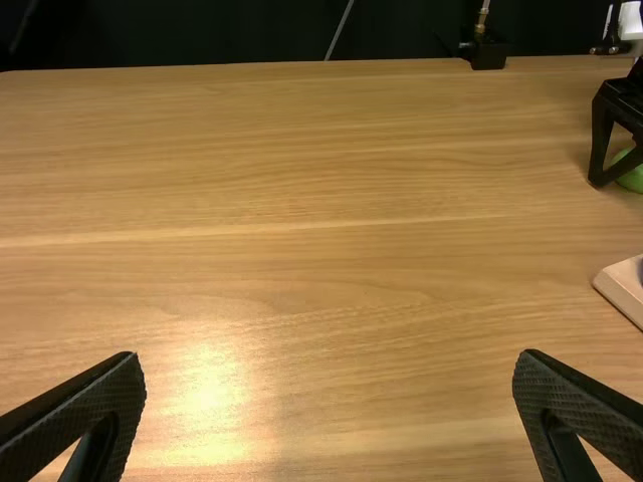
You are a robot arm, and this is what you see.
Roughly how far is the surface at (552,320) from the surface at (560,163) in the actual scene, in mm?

approx. 199 mm

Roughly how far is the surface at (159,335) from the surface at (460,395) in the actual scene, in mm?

approx. 178 mm

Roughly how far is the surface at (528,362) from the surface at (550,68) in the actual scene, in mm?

approx. 611 mm

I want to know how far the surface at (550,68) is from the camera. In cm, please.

approx. 55.1 cm

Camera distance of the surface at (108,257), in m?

approx. 0.285 m

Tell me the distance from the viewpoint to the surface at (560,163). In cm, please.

approx. 37.7 cm

